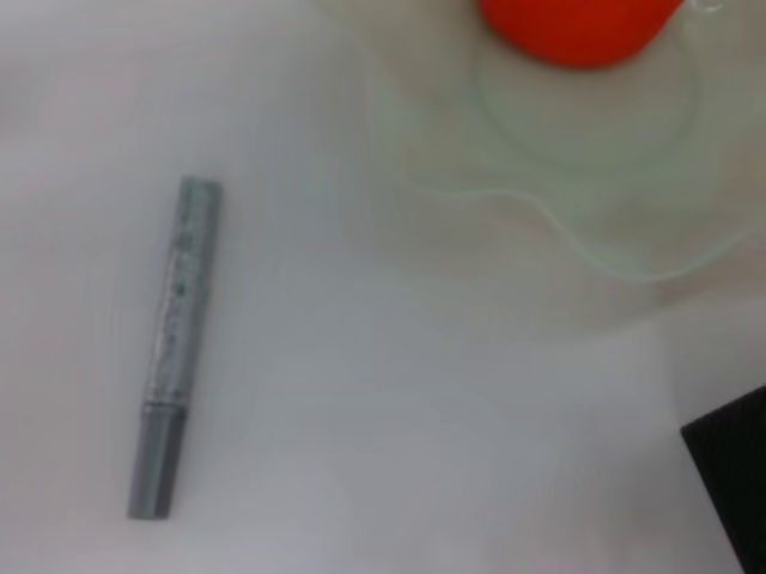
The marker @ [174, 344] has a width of 0.013m.
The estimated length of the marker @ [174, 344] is 0.111m.
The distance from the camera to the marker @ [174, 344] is 0.223m.
